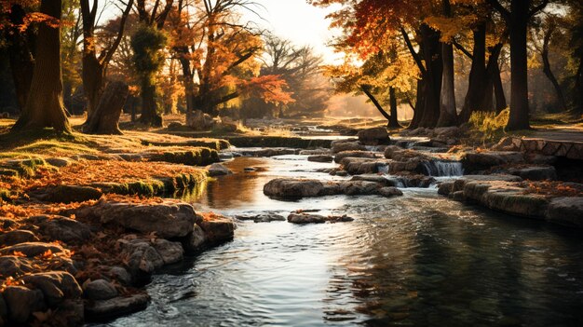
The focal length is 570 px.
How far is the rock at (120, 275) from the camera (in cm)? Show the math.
Opposite edges: (109, 269), (131, 282)
True size ≈ 33.1 cm
Size in the image = √((131 - 109)² + (282 - 269)²) = 26 px
Distance from the camera = focal length × true size / size in the image = 570 × 33.1 / 26 = 725.7 cm
